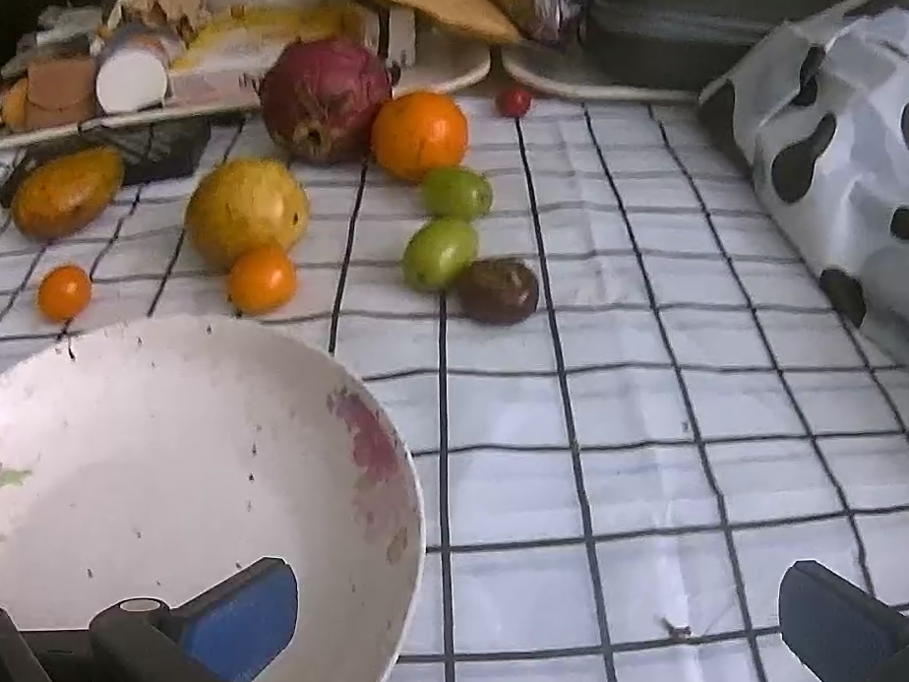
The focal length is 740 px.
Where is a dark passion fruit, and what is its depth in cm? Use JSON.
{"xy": [499, 290], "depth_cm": 30.8}
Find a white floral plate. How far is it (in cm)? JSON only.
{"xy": [157, 450], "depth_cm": 24.7}
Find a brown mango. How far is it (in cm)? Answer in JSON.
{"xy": [65, 189], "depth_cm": 34.0}
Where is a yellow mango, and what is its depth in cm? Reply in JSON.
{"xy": [244, 210], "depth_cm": 30.5}
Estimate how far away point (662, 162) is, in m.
0.427
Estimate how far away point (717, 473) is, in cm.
26.1
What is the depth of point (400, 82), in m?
0.491
